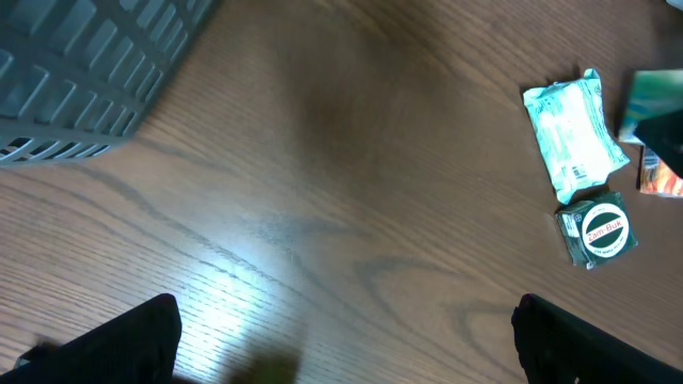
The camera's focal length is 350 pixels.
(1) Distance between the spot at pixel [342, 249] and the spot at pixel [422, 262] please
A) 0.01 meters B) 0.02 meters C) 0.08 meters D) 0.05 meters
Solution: C
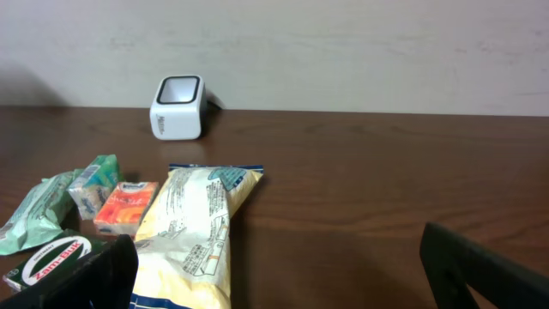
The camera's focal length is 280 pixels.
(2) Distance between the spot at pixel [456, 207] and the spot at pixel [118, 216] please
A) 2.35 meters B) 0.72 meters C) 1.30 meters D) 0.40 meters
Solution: D
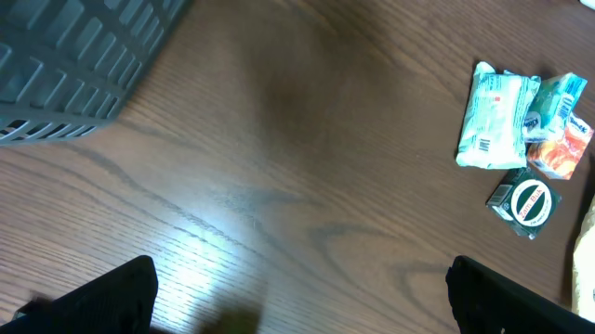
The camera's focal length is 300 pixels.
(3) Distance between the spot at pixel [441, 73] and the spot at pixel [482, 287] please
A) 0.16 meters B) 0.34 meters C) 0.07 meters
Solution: B
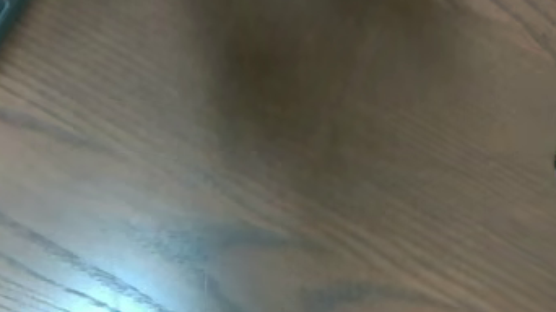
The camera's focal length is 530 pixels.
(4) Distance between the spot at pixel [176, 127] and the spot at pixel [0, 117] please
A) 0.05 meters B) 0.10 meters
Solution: B
